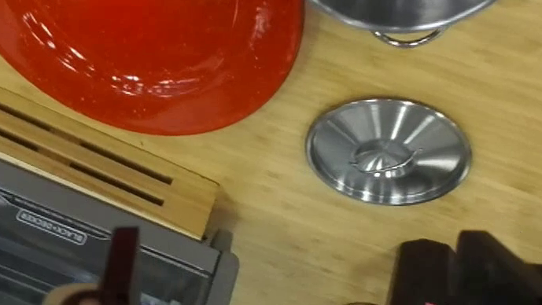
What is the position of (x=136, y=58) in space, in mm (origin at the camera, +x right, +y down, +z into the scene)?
(-105, -74, 446)

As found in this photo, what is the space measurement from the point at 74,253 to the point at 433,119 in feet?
1.136

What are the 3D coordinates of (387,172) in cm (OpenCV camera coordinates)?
(9.1, 1.7, 47.8)

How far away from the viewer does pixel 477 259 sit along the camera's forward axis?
15.5 cm

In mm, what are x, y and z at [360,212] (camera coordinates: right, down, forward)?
(79, 55, 533)

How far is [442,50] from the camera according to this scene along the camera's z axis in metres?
0.390

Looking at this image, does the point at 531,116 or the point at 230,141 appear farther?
the point at 230,141

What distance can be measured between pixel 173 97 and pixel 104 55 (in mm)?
64

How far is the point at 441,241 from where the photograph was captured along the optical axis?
54.0 centimetres

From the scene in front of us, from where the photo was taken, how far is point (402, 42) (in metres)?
0.380

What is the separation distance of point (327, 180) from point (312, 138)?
4.5cm

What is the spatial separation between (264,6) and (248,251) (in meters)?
0.320

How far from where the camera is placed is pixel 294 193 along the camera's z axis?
0.536 m

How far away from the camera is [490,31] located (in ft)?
1.221

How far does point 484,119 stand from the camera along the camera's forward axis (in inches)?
16.68

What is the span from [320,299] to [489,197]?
259 millimetres

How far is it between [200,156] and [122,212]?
8.8cm

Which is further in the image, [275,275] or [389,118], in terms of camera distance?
[275,275]

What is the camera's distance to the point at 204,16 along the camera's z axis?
0.409 metres

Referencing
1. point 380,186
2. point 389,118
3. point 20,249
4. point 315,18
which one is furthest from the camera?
point 20,249

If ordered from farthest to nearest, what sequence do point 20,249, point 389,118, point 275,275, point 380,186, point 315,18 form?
1. point 275,275
2. point 20,249
3. point 380,186
4. point 389,118
5. point 315,18

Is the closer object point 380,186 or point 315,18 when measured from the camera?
point 315,18

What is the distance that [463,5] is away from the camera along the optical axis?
1.032 feet
